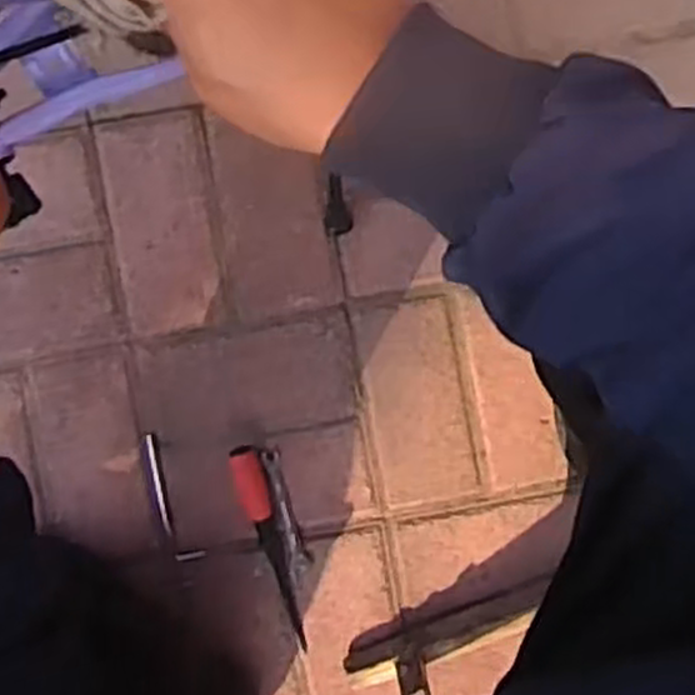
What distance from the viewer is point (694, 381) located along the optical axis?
0.358 m

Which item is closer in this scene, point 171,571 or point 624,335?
point 624,335

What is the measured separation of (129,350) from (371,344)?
0.727 ft

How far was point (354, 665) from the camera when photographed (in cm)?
88.0

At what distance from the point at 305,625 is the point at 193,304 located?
1.012 ft

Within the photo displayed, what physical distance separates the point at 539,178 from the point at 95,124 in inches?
25.37

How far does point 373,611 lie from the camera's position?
2.929ft

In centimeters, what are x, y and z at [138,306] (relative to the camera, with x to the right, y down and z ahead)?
(-19.0, -3.7, 89.2)

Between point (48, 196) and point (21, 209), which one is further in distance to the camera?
point (48, 196)

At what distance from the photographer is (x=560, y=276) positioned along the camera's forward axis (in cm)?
35.6

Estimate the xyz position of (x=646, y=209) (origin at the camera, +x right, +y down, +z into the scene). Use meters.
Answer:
(0.104, -0.048, 0.341)

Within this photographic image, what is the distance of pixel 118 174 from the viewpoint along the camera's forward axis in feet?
2.930

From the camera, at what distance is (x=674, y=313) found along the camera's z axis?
347 millimetres

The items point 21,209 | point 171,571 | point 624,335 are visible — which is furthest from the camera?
point 171,571

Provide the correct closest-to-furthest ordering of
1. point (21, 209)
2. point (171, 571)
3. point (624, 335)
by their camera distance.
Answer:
point (624, 335)
point (21, 209)
point (171, 571)

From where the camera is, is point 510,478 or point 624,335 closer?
point 624,335

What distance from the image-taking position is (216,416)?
89.3 centimetres

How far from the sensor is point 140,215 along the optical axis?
886 millimetres

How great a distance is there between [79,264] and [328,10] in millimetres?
586

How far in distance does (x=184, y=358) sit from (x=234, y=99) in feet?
1.780

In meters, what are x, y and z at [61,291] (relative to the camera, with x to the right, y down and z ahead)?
(-0.259, -0.050, 0.889)

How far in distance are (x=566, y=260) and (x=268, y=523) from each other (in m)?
0.586

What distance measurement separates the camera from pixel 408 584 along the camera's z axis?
89.7cm
